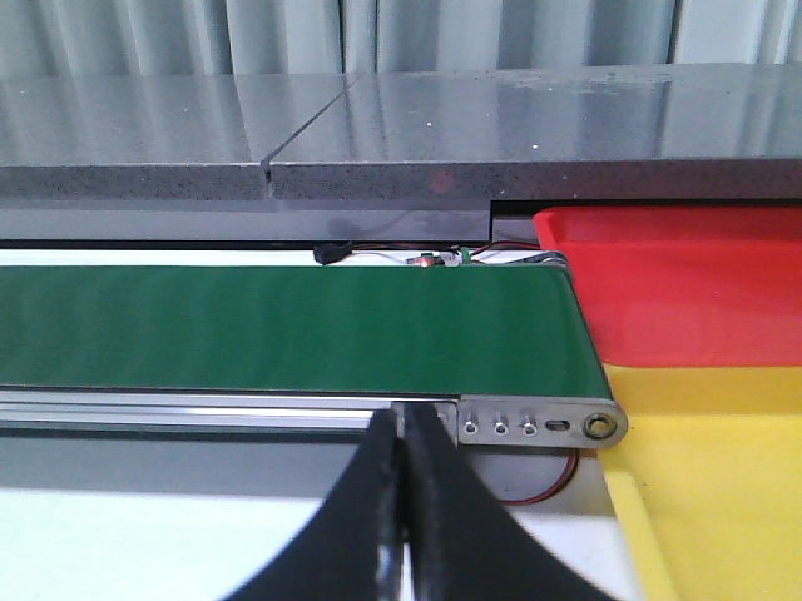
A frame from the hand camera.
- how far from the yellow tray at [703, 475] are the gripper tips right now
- 0.291 m
